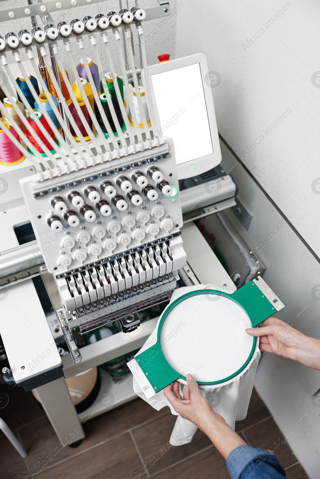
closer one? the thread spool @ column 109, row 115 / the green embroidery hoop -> the green embroidery hoop
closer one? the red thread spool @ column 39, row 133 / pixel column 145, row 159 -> pixel column 145, row 159
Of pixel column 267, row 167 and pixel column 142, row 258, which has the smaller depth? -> pixel column 142, row 258
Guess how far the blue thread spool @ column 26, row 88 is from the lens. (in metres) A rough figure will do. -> 1.3 m
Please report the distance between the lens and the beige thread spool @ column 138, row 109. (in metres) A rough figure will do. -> 1.3 m
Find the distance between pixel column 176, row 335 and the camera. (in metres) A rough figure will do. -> 1.1 m
